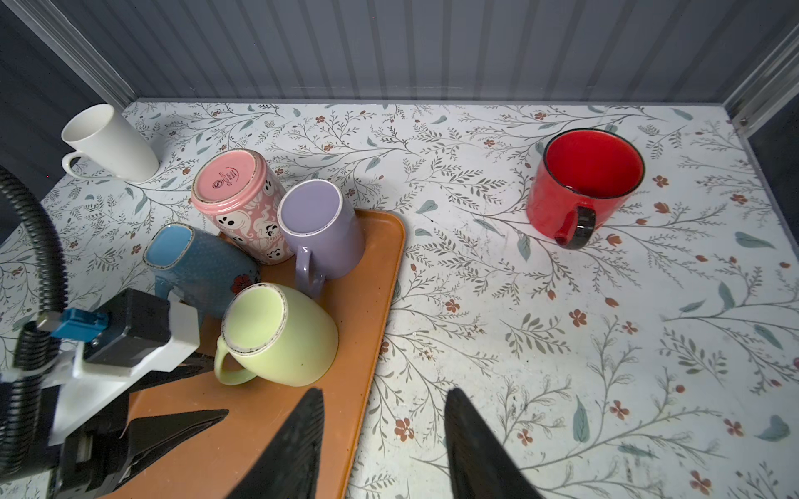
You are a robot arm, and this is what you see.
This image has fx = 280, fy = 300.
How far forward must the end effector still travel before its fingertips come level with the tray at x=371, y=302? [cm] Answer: 20.4
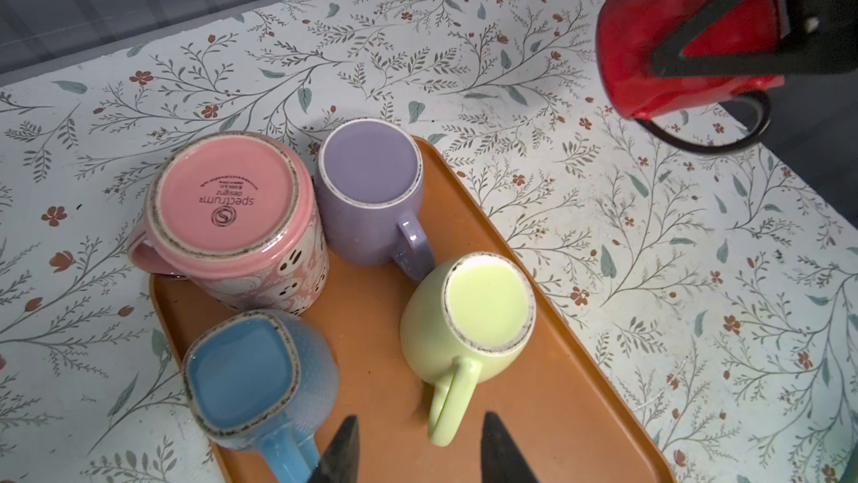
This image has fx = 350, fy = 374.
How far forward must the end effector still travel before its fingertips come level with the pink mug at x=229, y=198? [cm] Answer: 11.9
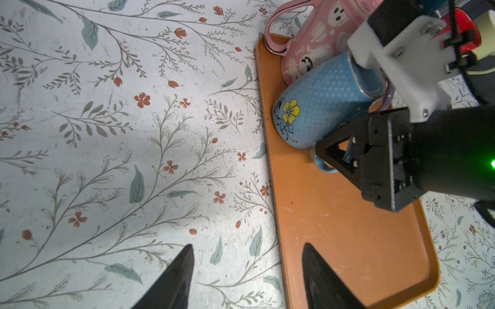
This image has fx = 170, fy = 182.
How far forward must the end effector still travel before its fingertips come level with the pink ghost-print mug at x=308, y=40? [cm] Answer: 18.1
